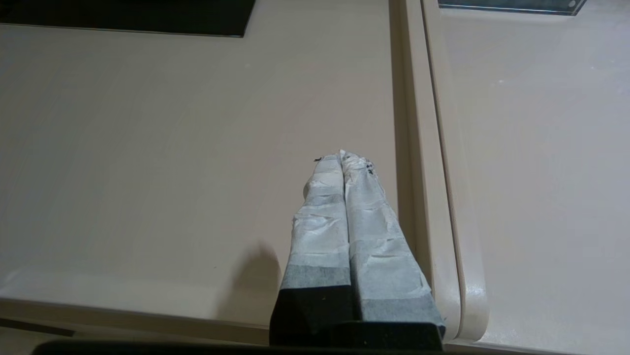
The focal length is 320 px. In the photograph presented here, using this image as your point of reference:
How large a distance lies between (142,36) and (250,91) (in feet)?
0.502

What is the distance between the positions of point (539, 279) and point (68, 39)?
0.475 metres

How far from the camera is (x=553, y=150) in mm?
250

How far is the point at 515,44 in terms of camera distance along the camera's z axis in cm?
32.7

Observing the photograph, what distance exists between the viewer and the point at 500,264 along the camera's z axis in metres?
0.200

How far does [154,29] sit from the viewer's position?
333 millimetres

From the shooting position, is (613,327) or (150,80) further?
(150,80)

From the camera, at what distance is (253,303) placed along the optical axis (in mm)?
185

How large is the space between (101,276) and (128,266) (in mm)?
17

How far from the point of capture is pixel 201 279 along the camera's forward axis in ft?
0.627

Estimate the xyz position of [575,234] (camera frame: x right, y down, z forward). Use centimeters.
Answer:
(17.4, 3.7, 21.0)

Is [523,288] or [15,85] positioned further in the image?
[15,85]

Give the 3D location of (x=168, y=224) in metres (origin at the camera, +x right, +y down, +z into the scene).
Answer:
(-0.101, 0.031, 0.213)

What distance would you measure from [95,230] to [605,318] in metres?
0.331

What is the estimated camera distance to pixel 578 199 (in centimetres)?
22.5

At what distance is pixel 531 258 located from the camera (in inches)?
7.96

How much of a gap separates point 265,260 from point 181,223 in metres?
0.065

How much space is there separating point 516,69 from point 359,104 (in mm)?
168

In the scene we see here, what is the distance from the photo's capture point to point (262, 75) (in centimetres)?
29.4

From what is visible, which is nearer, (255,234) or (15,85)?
(255,234)

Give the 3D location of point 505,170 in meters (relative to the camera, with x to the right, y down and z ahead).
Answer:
(0.144, -0.006, 0.240)
